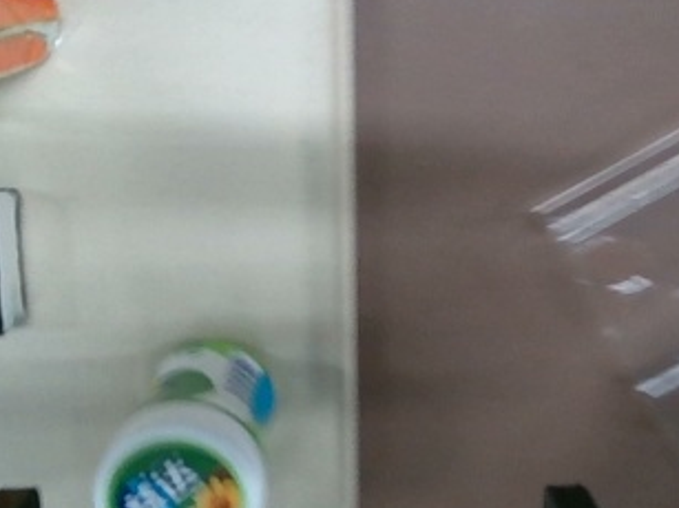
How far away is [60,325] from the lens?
353mm

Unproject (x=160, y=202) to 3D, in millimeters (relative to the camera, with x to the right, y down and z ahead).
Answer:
(-71, -21, 339)

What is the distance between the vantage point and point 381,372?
360 mm

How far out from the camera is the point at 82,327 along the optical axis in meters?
0.353

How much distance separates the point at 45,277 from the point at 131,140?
0.222ft

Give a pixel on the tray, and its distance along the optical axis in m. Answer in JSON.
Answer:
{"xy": [191, 91], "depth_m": 0.328}

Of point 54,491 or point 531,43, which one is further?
point 54,491

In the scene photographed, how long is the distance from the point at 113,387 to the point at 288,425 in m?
0.074

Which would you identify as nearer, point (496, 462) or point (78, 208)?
point (78, 208)

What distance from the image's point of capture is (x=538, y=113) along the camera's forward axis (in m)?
0.331

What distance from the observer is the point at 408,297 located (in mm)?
351

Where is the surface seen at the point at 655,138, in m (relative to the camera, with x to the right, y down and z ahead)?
(0.125, -0.046, 0.332)

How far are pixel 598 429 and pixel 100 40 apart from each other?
10.18 inches

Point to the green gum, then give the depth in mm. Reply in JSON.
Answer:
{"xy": [182, 482], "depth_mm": 278}

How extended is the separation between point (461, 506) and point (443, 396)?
0.172 ft

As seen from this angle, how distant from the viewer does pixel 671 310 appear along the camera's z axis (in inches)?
13.80

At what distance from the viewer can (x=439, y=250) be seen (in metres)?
0.346

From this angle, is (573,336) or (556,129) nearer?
(556,129)

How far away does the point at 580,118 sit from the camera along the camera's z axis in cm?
33.1
